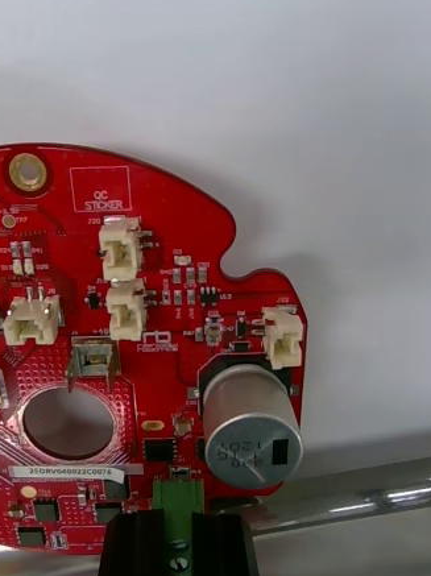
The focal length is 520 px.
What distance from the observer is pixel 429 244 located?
11.2 cm

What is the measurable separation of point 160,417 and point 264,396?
0.080 ft

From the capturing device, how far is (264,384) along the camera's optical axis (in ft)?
0.324

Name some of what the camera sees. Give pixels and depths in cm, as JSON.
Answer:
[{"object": "metal tray", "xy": [392, 490], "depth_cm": 13.3}, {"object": "round red circuit board", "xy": [75, 311], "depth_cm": 9.1}]

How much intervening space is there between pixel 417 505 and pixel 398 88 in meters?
0.098

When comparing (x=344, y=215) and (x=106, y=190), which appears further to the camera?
(x=344, y=215)

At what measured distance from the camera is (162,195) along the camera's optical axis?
8.9 centimetres

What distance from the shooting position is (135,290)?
0.089m

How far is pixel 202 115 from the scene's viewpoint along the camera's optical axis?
0.096 metres

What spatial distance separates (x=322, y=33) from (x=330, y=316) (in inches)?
2.25

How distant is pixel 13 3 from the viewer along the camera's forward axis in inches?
3.32

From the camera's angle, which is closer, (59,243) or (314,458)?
(59,243)

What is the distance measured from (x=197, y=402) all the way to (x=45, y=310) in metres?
0.038

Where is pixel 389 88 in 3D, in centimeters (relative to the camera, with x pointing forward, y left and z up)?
(9.8, -3.2, 3.7)

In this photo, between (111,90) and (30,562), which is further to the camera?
(30,562)

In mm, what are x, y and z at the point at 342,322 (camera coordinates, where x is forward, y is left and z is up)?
(117, -28, -8)

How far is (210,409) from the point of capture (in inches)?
3.87

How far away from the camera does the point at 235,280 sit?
99 millimetres
